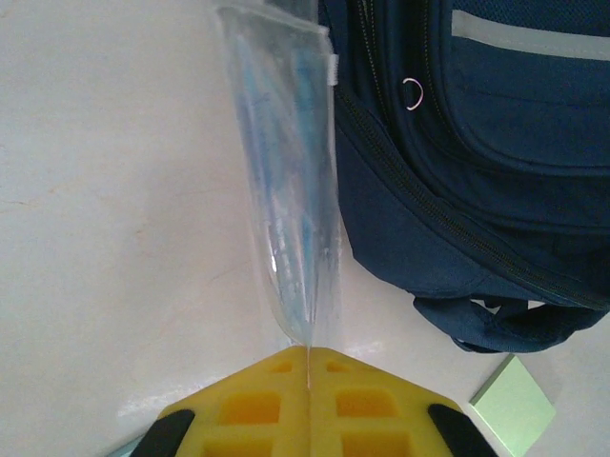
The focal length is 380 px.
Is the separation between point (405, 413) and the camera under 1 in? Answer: No
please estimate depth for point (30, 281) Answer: About 7.0 in
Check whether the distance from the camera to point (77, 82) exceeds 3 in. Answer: Yes
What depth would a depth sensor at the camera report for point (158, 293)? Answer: About 7.7 in
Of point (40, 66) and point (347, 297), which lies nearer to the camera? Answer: Point (40, 66)
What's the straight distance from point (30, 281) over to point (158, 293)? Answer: About 2.3 in
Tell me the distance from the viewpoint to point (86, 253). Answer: About 7.2 in
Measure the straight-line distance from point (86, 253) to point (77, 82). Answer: About 3.2 in
